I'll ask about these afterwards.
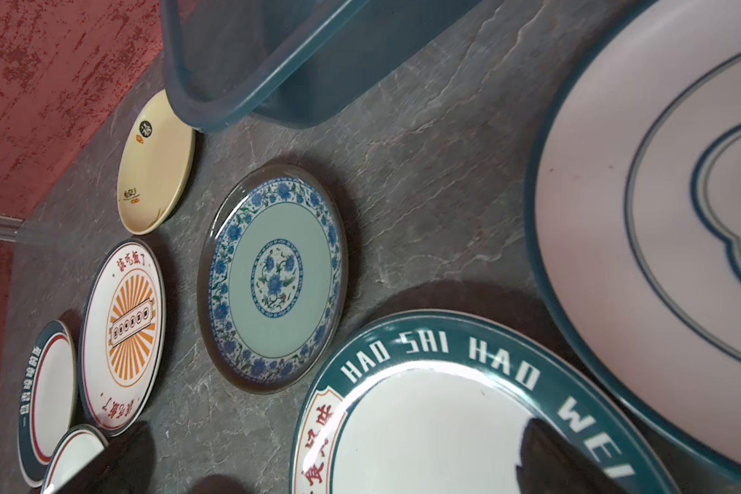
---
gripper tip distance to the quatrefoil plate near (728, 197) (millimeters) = 164
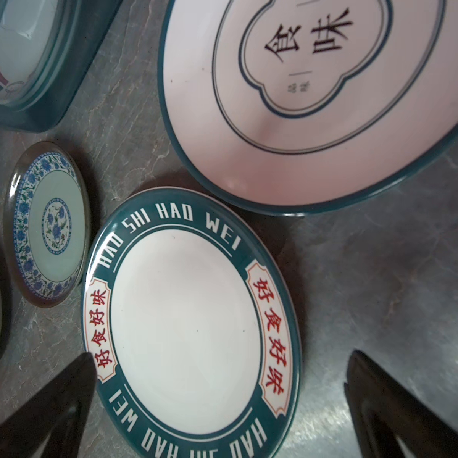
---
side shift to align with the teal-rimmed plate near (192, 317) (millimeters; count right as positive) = -15
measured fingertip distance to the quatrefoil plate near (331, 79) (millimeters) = 140
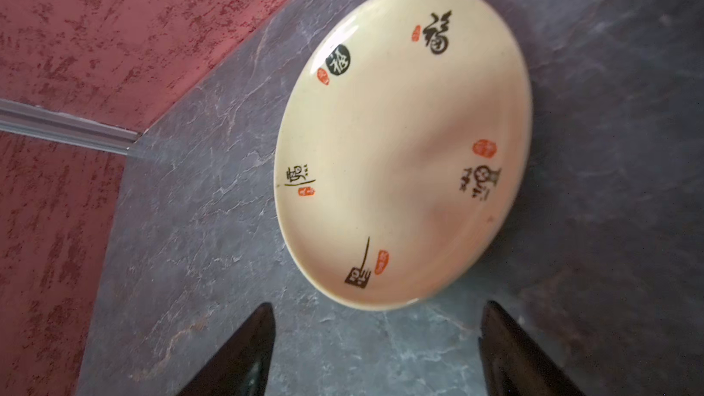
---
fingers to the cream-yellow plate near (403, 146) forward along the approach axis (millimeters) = 75
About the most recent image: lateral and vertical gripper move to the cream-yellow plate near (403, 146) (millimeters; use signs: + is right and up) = (+18, +24)
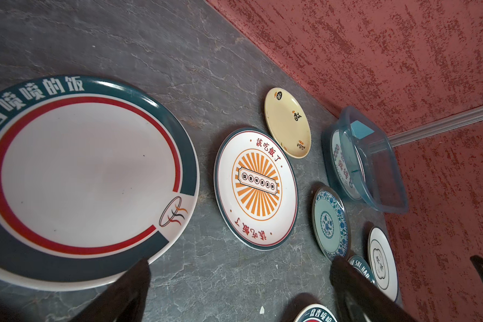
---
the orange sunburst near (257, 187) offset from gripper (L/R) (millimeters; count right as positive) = +30
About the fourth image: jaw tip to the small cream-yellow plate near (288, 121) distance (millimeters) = 373
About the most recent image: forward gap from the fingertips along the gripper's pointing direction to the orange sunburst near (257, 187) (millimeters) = 191
